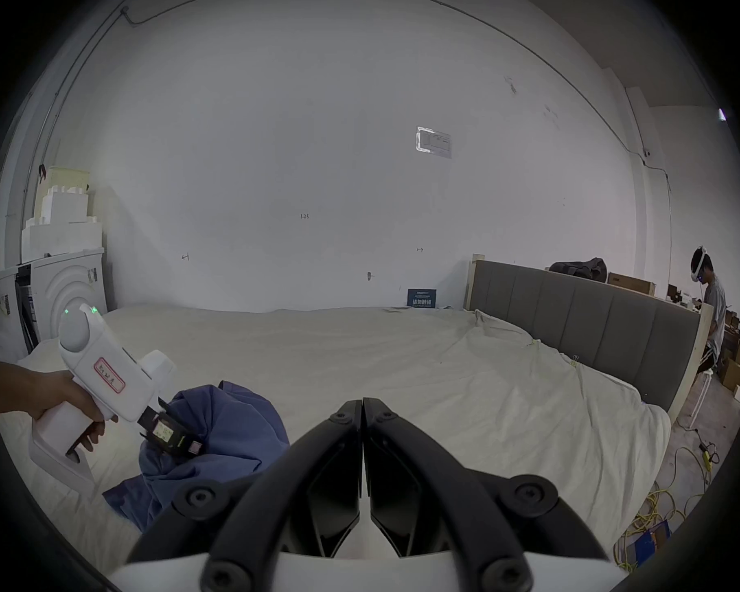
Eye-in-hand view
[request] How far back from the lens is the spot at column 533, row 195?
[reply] 1.330 m
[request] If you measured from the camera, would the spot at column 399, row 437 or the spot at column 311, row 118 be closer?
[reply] the spot at column 399, row 437
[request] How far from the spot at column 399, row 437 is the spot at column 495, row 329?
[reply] 0.960 m
